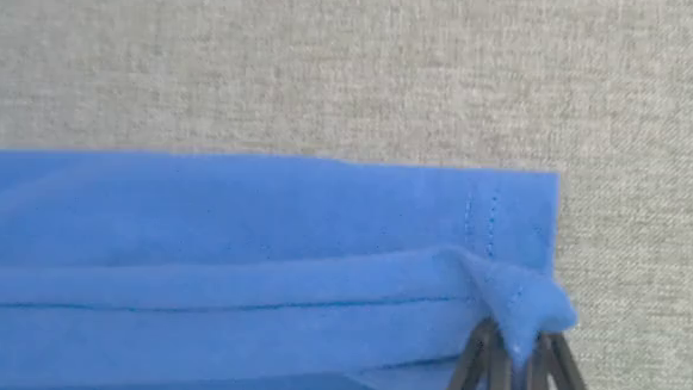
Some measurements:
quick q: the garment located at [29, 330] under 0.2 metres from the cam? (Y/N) Y
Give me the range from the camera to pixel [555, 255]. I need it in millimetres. roughly 126 millimetres
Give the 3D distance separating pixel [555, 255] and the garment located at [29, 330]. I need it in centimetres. roughly 11.3 centimetres
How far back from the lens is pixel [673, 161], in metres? roughly 0.124 metres
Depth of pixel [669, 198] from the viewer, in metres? roughly 0.122 metres
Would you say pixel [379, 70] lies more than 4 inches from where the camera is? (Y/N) Y
